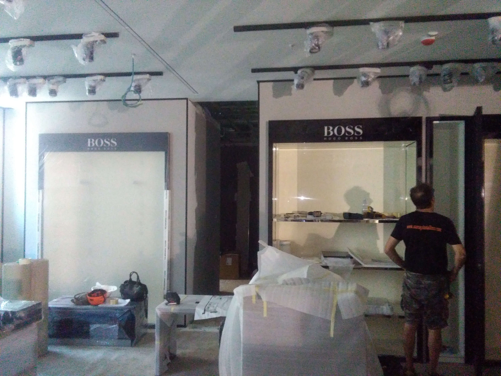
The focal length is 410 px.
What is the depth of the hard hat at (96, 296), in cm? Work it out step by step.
Edges: (86, 296), (106, 296)
True span ≈ 22.3 cm
Span in pixels = 106 − 86 = 20 px
Depth = focal length × true span ÷ span in pixels = 410 × 22.3 ÷ 20 = 457.1 cm
